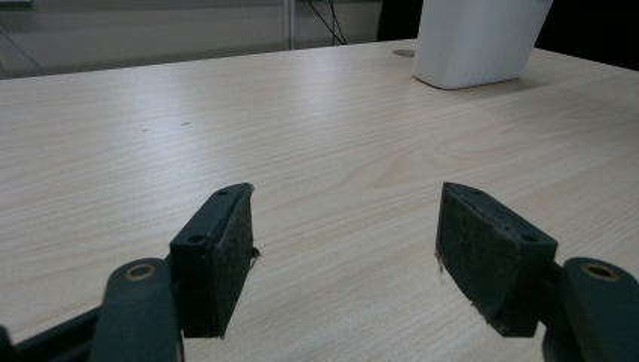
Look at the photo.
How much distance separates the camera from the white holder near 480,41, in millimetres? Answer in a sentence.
Measured from the camera, the white holder near 480,41 is 346 mm away.

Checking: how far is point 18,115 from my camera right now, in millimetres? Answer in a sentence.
The camera sees point 18,115 at a depth of 286 mm.

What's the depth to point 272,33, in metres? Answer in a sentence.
In this image, the depth of point 272,33 is roughly 1.511 m.

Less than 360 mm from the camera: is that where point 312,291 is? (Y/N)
Y

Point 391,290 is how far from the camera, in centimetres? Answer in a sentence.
Along the camera's viewing axis, point 391,290 is 15.2 cm out.

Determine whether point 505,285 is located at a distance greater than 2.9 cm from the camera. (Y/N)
Y

